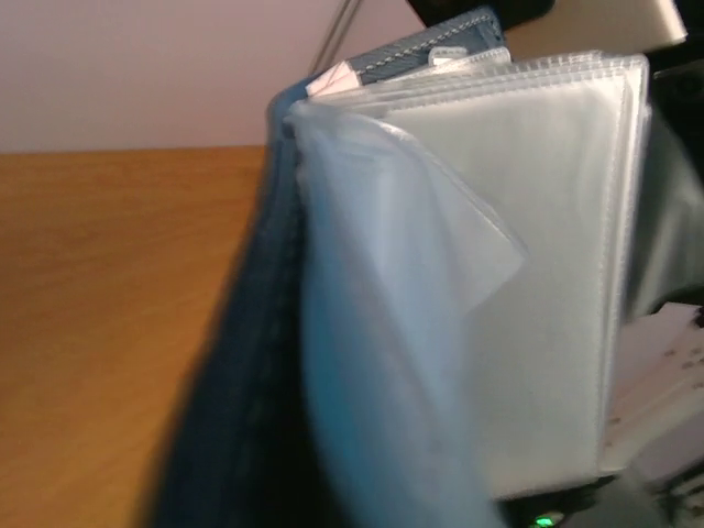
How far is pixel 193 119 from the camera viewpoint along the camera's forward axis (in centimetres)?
77.1

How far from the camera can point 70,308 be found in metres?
0.458

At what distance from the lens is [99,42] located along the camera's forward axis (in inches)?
22.24

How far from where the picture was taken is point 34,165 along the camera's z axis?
0.577 m

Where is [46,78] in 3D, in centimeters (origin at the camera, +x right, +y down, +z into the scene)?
(-38.9, -23.5, 55.0)

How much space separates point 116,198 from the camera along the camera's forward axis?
60.9cm

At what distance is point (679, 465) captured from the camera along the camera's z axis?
718 mm

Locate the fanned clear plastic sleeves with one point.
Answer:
(529, 253)

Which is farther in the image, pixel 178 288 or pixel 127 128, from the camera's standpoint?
pixel 127 128

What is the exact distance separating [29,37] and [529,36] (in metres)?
0.602

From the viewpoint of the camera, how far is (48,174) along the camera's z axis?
1.897 feet

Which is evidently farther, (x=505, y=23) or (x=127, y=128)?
(x=127, y=128)

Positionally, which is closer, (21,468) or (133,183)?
(21,468)

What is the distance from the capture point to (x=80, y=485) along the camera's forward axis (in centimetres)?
35.2

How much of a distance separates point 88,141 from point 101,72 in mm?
113

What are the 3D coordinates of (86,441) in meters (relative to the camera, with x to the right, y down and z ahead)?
(-0.232, 0.160, 0.377)

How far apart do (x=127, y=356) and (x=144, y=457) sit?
0.357 ft

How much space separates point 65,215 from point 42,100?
0.162m
